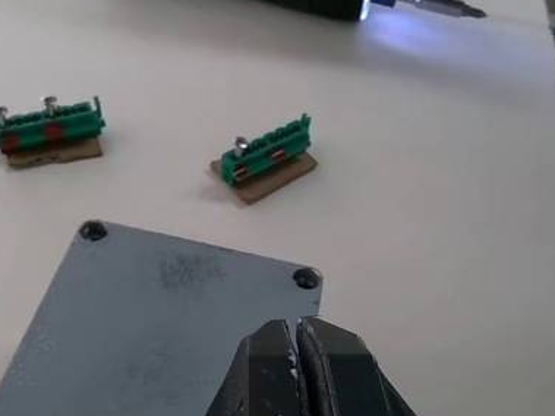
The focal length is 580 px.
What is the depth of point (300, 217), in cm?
26.8
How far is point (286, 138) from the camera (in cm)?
26.5
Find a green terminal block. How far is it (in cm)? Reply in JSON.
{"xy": [255, 157], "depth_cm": 26.1}
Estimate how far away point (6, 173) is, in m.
0.27
